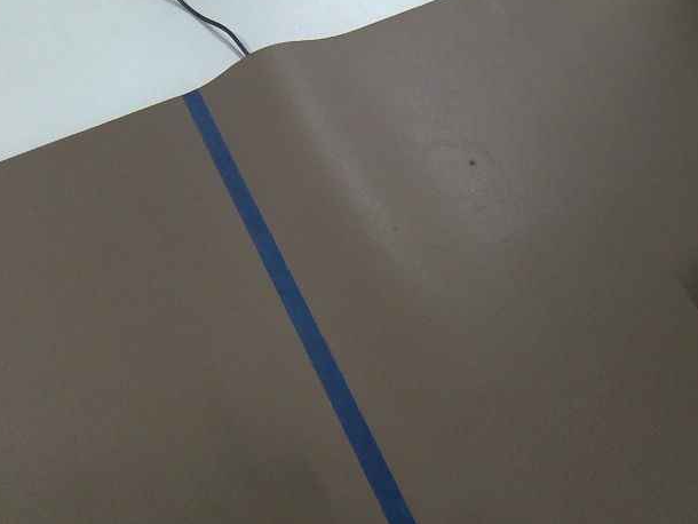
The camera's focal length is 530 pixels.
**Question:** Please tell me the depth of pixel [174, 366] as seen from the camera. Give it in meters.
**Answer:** Estimated at 0.246 meters.

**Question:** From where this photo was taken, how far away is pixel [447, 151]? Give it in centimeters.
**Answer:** Its depth is about 29.5 centimeters.

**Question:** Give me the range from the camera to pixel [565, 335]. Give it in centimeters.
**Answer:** Its depth is about 25.0 centimeters.

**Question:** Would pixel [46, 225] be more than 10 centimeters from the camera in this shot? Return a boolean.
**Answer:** True

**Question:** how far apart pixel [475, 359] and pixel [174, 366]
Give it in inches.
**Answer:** It comes to 5.5 inches.

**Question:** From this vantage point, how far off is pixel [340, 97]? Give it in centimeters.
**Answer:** Its depth is about 31.0 centimeters.

